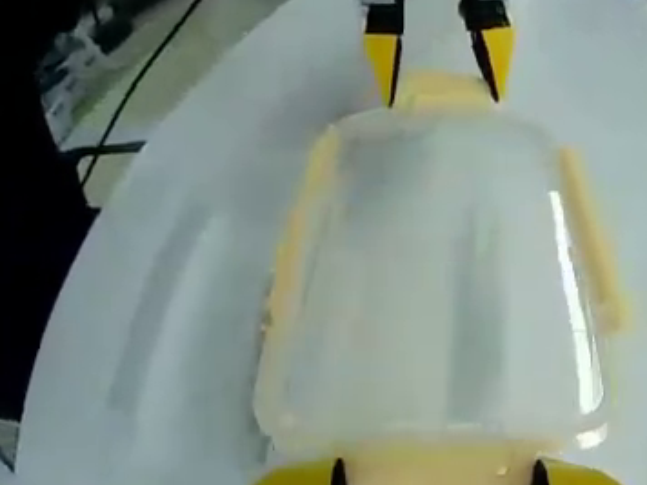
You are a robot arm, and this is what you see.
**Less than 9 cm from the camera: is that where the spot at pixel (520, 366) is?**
no

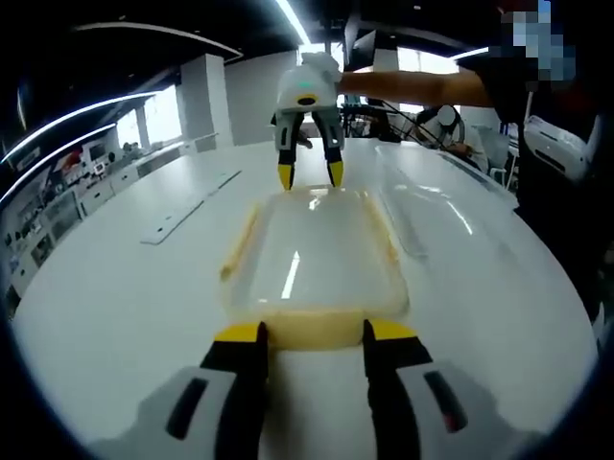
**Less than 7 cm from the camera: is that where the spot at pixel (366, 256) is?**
no

